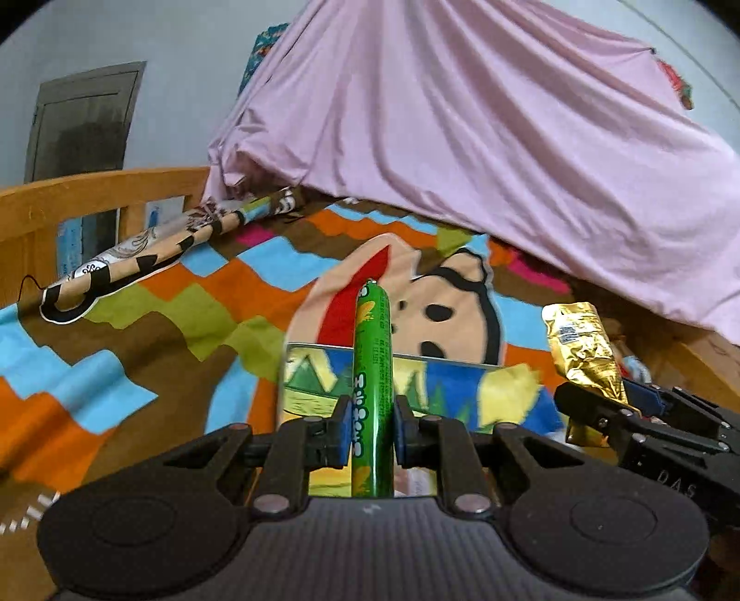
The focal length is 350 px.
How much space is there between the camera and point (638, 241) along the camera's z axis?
510 mm

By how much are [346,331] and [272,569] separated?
38.1cm

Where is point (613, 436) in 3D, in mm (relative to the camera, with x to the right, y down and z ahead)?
(116, 55, 129)

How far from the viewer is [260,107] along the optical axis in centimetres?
59.9

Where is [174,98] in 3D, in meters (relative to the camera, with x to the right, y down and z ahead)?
(-0.666, -0.750, 0.824)

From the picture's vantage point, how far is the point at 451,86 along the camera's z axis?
615 millimetres

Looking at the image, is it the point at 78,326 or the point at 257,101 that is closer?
the point at 78,326

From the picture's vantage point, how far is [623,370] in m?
0.514

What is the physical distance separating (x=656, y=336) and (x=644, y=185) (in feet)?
1.189

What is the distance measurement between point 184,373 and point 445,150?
25.13 inches

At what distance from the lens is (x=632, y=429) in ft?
0.390

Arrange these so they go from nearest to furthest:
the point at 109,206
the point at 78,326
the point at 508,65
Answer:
the point at 78,326 → the point at 109,206 → the point at 508,65

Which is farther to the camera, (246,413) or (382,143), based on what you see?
(382,143)

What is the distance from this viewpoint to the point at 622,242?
52.9cm

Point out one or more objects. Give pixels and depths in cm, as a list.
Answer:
- colourful blanket (139, 324): 24.4 cm
- green stick snack (373, 370): 14.4 cm
- rolled patterned sheet (153, 250): 35.3 cm
- picture-printed box (440, 393): 41.7 cm

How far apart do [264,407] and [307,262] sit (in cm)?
22.8

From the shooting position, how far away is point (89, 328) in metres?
0.254

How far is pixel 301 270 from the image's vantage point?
1.502 feet
